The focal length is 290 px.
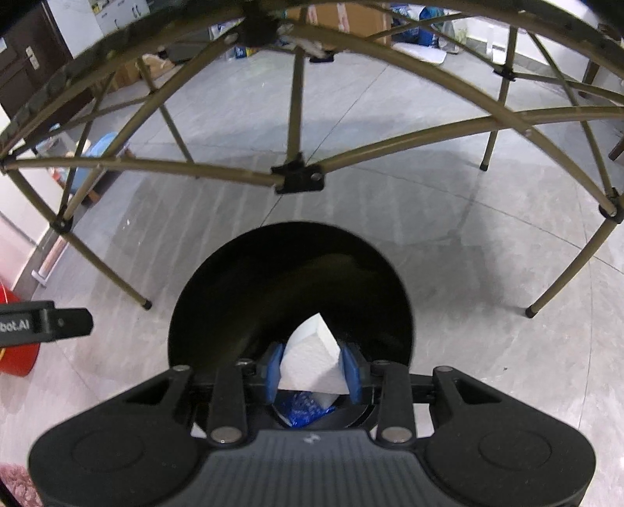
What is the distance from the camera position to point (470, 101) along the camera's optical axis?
6.23 inches

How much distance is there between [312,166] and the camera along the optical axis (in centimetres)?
25.2

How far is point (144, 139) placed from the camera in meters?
1.028

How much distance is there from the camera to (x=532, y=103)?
2.805 feet

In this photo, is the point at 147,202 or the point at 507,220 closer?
the point at 507,220

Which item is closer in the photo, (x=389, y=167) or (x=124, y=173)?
(x=389, y=167)

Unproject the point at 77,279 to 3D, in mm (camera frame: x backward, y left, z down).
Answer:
(-685, 743, -5)

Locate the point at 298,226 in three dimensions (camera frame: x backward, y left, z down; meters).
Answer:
(-0.285, 0.015, -0.055)

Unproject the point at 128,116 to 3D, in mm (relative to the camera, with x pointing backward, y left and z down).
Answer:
(-1290, 1133, -1008)

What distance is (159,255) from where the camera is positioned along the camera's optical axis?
0.665 meters

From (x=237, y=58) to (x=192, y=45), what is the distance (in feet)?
1.666

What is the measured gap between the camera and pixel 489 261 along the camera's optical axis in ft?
1.751

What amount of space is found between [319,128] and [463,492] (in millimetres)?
946

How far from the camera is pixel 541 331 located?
17.44 inches

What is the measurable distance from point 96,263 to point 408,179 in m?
0.721

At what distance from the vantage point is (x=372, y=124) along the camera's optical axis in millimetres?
807

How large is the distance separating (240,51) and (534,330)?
2032 millimetres

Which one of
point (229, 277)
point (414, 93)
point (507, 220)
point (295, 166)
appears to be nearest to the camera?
point (295, 166)

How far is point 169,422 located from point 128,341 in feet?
2.124

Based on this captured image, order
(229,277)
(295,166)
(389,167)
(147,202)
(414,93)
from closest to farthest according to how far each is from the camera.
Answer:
(295,166) → (229,277) → (389,167) → (147,202) → (414,93)

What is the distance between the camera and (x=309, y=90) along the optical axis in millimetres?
986

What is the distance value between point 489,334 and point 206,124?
3.769 feet

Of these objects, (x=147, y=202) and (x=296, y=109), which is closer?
(x=296, y=109)
